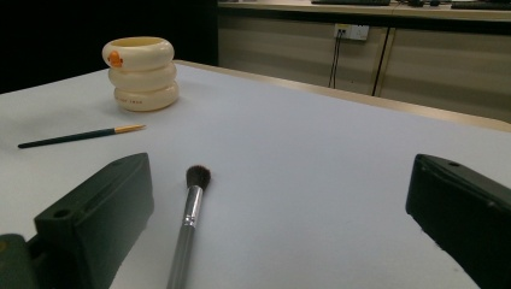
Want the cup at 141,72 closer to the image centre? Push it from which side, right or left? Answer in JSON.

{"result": "left"}

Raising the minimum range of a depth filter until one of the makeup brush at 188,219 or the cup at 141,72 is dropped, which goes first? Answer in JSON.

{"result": "the makeup brush"}

